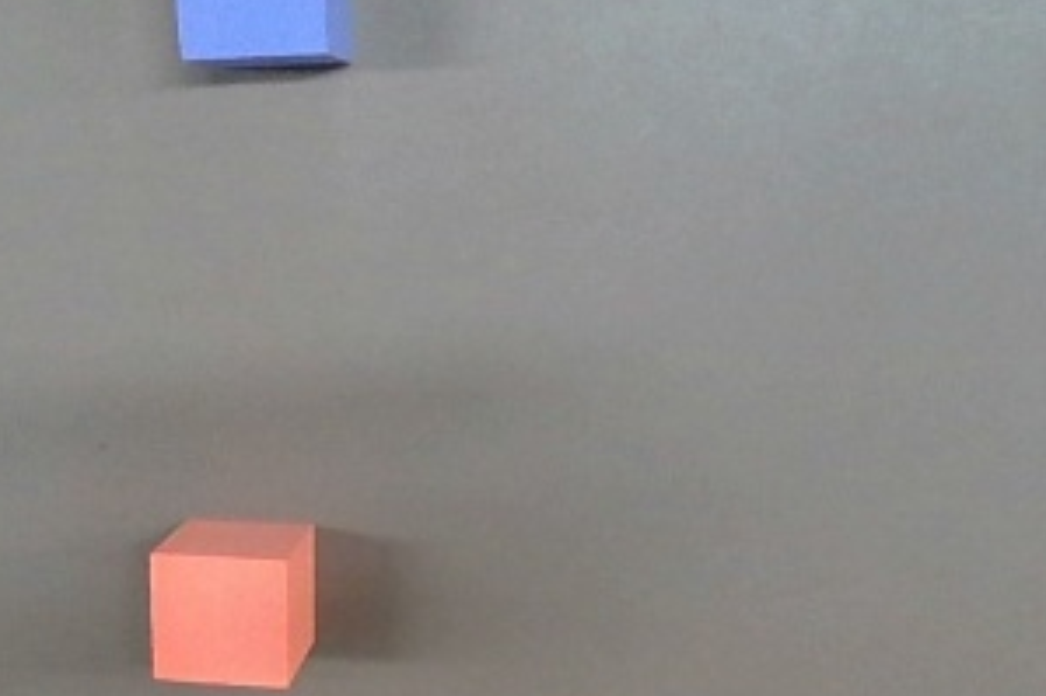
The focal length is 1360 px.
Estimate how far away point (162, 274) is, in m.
0.624
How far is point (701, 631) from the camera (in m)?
0.654
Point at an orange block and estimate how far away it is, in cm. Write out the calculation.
Position in the image: (232, 582)
Endpoints: (152, 605), (313, 605)
Apparent size = 313 - 152 = 161 px
True size ≈ 7.1 cm
Depth = focal length * true size / apparent size = 1360 * 7.1 / 161 = 60.0 cm
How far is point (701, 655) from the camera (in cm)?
65.8
